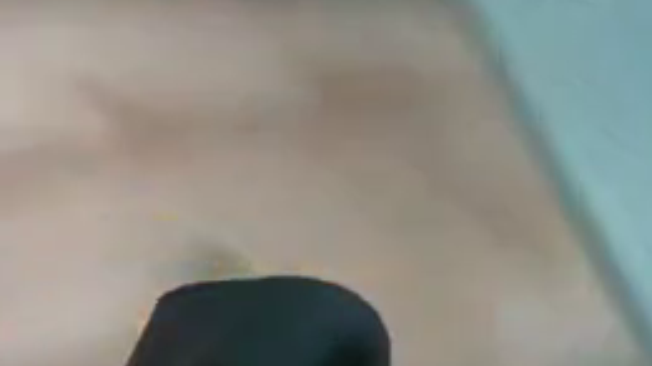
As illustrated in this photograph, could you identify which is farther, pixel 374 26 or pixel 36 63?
pixel 374 26

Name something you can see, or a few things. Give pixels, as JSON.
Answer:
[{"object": "black binder clip", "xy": [259, 362]}]

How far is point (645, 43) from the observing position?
396 mm

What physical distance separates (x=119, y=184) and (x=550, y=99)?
0.187m

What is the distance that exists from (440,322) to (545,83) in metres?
0.150

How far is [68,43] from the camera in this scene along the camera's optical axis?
0.391 m

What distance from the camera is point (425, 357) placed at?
0.412m

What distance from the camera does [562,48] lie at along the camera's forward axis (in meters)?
0.354

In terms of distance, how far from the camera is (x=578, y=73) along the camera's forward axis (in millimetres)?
350

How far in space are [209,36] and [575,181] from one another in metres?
0.219

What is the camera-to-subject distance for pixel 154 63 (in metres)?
0.413

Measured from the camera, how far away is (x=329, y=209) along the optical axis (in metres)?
0.427

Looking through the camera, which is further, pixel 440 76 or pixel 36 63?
pixel 440 76

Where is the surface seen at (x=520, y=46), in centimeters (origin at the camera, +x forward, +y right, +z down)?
(33.7, 7.6, -5.3)

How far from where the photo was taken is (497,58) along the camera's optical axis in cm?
33.2

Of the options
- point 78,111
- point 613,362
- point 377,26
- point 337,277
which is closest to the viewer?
point 78,111

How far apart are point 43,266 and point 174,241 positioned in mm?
63

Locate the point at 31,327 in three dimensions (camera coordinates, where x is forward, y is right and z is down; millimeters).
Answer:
(308, -116, 57)
